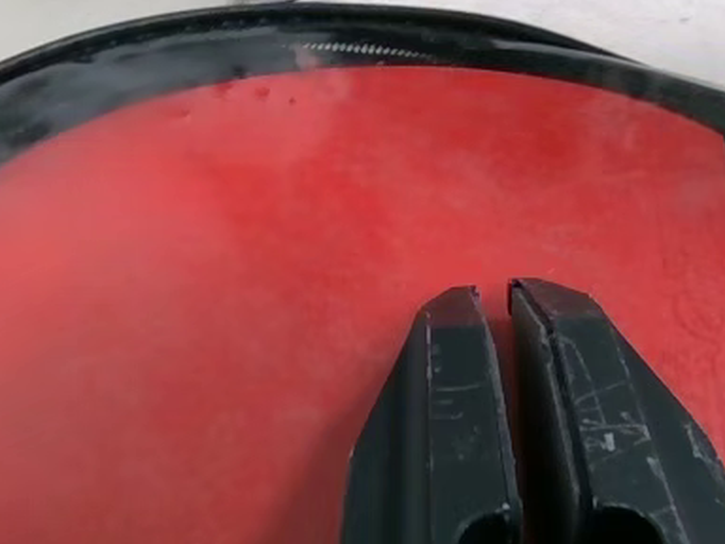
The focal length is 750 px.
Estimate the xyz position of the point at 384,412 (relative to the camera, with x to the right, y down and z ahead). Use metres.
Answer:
(0.002, 0.014, 0.076)

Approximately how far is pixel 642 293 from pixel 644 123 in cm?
3.4

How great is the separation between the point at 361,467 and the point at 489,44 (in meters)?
0.091

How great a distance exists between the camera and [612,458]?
0.211ft

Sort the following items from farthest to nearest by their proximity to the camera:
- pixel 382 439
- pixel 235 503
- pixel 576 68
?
pixel 576 68 > pixel 235 503 > pixel 382 439

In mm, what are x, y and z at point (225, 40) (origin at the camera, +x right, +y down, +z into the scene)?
(-25, -43, 139)

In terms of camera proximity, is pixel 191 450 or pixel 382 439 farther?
pixel 191 450

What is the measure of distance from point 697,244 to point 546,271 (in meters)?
0.024

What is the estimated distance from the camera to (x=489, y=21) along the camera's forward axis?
5.32 inches

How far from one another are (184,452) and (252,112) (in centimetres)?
6.1

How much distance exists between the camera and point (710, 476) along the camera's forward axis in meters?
0.064

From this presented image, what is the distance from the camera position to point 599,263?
0.107m

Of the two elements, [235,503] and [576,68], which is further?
[576,68]

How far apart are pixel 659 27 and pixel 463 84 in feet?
0.271

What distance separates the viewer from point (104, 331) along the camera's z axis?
0.111m

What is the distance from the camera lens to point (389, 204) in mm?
118

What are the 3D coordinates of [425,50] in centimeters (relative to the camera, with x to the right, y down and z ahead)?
(1.2, -4.1, 13.4)

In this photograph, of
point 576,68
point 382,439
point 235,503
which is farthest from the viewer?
point 576,68

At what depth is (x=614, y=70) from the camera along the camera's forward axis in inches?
5.01

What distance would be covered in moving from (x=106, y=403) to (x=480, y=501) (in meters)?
0.061

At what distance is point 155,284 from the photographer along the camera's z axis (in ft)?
0.375

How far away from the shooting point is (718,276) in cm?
10.6
